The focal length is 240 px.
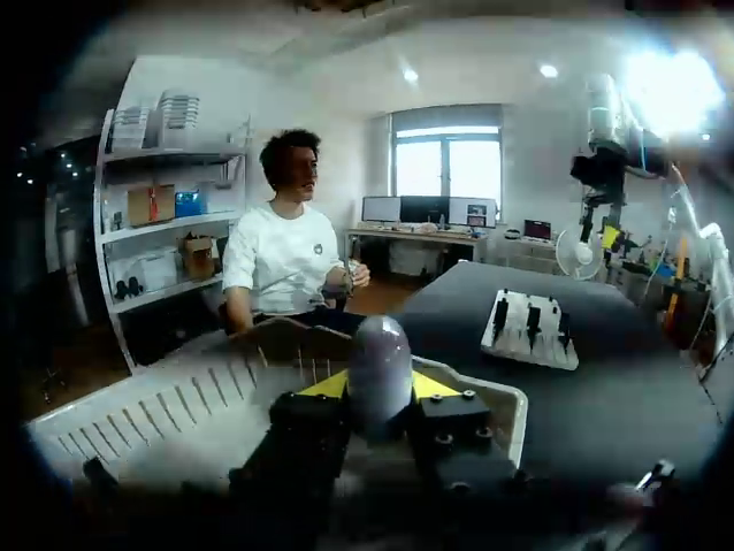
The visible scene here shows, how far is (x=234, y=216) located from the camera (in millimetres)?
1468

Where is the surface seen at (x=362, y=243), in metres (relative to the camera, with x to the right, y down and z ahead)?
(-0.058, -0.457, 3.422)

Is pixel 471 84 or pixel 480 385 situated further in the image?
pixel 471 84

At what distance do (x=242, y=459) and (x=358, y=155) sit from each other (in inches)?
139.19

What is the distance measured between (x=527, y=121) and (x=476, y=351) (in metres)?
3.26

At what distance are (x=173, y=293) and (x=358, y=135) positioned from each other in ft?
10.03

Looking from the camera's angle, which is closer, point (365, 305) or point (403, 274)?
point (365, 305)

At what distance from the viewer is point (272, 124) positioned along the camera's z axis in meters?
2.02

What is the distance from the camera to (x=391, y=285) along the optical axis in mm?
2999

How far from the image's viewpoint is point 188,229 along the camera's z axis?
1.36 m

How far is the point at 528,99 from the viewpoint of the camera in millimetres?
1846

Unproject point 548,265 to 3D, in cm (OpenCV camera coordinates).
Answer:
(191.5, -12.3, 204.5)

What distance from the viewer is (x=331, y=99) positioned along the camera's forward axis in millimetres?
2546

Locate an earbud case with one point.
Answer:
(380, 351)

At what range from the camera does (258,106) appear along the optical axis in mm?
1818

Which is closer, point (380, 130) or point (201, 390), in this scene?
point (201, 390)

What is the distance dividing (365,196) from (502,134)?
2115 mm

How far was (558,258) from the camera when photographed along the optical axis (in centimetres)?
111.1
